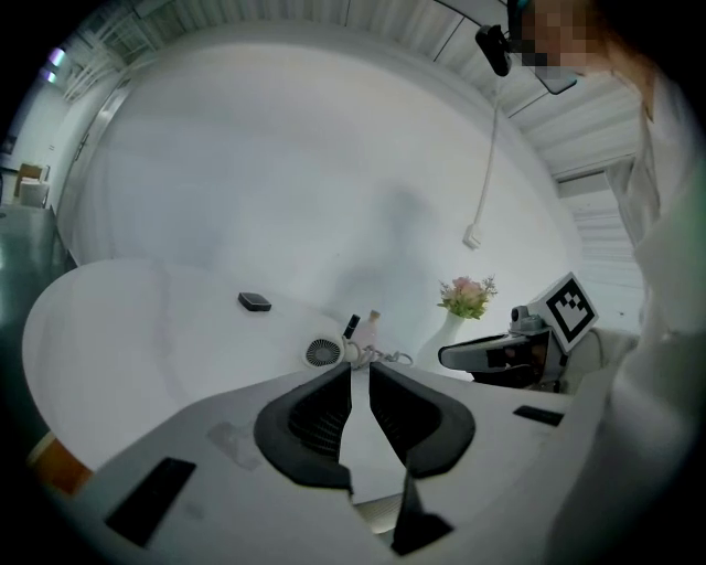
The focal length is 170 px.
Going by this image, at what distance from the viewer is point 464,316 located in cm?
41.3

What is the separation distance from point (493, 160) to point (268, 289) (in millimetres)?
1347

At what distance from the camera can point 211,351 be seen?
18.0 centimetres

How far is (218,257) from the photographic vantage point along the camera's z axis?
0.528m

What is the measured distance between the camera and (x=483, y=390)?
5.6 cm

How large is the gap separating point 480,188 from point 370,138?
600mm

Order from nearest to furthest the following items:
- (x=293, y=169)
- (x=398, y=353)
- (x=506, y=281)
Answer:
1. (x=398, y=353)
2. (x=293, y=169)
3. (x=506, y=281)

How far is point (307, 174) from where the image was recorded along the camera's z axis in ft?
1.800

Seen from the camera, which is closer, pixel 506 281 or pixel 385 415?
pixel 385 415

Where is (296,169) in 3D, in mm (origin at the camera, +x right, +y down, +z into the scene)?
(-228, -428, 539)

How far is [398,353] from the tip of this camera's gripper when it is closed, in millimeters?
269

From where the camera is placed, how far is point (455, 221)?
664 mm

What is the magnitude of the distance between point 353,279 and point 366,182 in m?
0.380

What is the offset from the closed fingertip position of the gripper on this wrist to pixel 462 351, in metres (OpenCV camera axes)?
(0.114, 0.026, 0.055)

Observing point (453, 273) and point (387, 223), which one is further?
point (453, 273)

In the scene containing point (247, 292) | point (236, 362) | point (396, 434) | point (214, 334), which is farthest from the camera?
point (247, 292)

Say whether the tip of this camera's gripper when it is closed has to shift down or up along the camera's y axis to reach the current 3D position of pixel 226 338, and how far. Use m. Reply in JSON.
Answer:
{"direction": "down", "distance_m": 0.037}

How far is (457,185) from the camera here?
650mm

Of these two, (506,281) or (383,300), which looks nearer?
(383,300)

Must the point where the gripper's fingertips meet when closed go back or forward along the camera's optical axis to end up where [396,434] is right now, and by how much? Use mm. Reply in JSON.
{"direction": "back", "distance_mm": 40}

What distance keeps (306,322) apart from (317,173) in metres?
0.533

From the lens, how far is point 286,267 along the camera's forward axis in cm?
57.5

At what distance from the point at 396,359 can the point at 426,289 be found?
421 millimetres

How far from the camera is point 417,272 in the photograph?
65.7 cm

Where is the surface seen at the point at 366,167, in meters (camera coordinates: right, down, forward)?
(0.040, -0.455, 0.580)

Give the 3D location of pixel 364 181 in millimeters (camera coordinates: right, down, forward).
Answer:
(31, -390, 585)

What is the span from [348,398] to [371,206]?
0.624 meters
